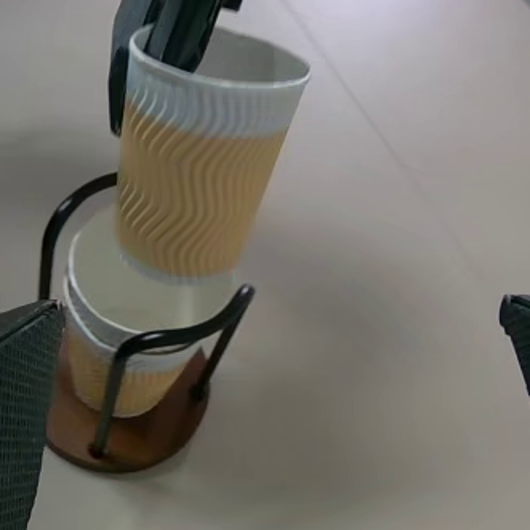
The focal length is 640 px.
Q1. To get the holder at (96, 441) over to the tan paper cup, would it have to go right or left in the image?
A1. right

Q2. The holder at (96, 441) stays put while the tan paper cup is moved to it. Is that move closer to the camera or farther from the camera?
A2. farther

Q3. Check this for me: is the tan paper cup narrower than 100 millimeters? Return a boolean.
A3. true

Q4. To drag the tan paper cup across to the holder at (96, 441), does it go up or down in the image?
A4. down

